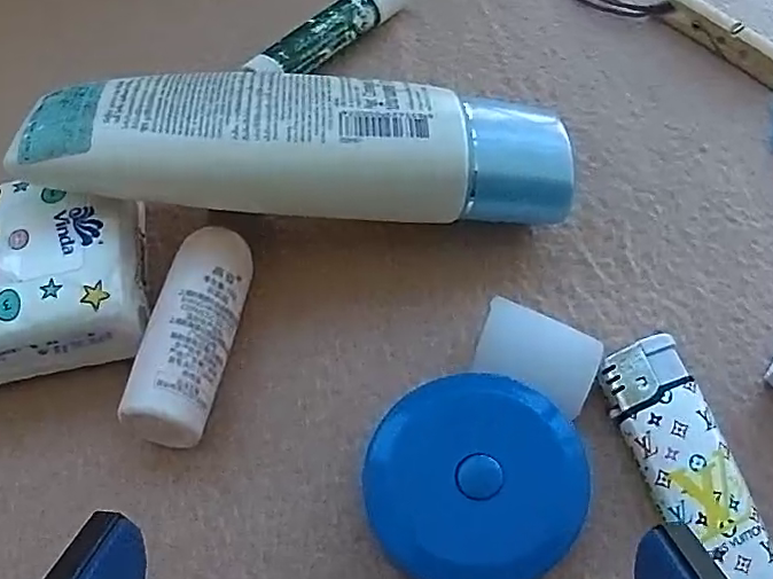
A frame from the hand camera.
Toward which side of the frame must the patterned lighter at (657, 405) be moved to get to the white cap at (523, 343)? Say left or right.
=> left
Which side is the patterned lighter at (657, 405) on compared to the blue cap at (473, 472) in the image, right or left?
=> right
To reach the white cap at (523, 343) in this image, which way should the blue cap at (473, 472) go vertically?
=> up
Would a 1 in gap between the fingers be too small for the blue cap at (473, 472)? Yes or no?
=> yes
